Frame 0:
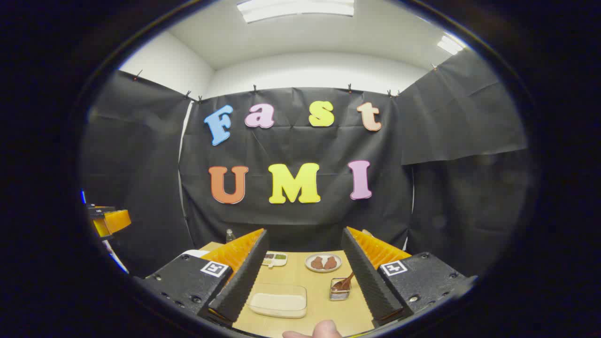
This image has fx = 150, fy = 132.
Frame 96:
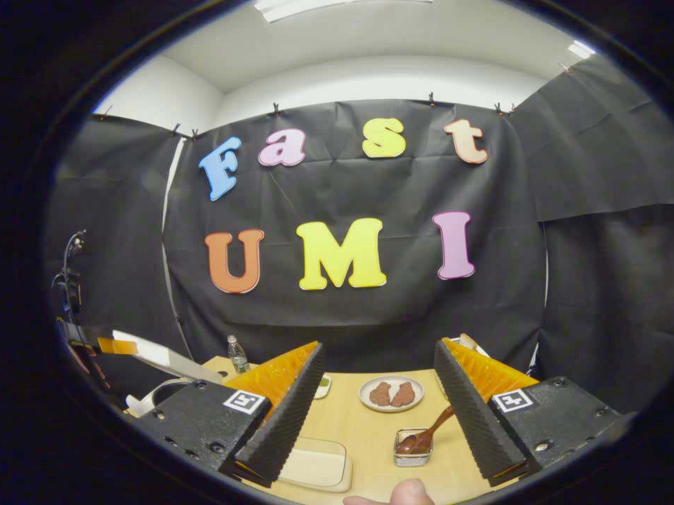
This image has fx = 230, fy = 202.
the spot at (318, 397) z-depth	58 centimetres
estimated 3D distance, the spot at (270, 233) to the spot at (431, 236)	68 centimetres
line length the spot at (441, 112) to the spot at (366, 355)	148 centimetres
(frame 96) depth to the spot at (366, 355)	87 centimetres
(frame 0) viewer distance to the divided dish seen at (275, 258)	74 centimetres
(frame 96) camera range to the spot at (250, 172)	98 centimetres
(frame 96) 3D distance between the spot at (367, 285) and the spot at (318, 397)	53 centimetres
